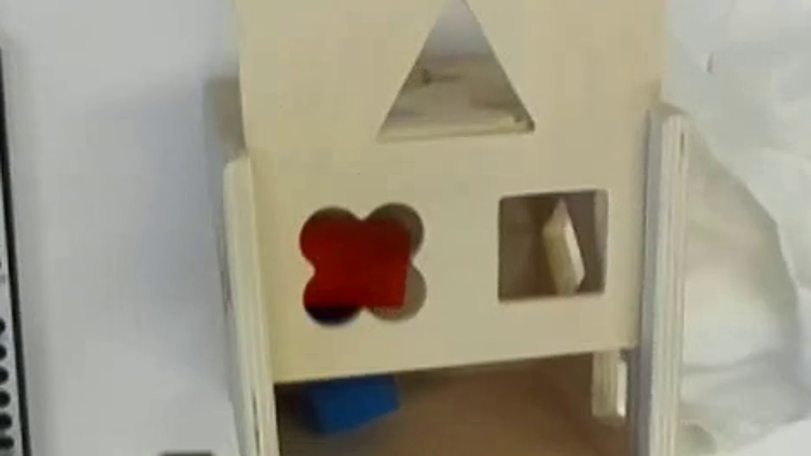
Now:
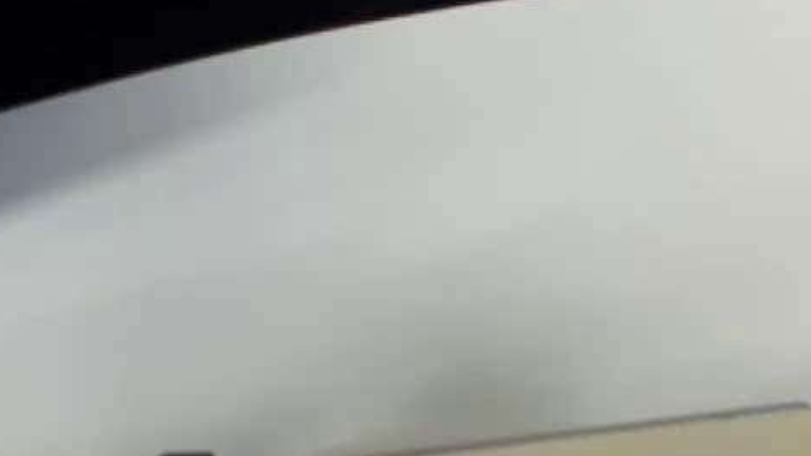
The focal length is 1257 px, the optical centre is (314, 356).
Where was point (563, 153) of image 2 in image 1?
out of view
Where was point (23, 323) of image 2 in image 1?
out of view
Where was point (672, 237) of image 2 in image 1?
out of view
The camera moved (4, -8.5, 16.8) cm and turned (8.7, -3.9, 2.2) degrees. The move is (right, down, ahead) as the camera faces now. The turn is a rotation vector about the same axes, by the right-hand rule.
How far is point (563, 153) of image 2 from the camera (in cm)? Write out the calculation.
Match in image 1: out of view, so can't triangulate
Estimated depth ~ 32.2 cm
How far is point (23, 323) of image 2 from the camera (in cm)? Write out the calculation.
Match in image 1: out of view, so can't triangulate
Estimated depth ~ 32.0 cm
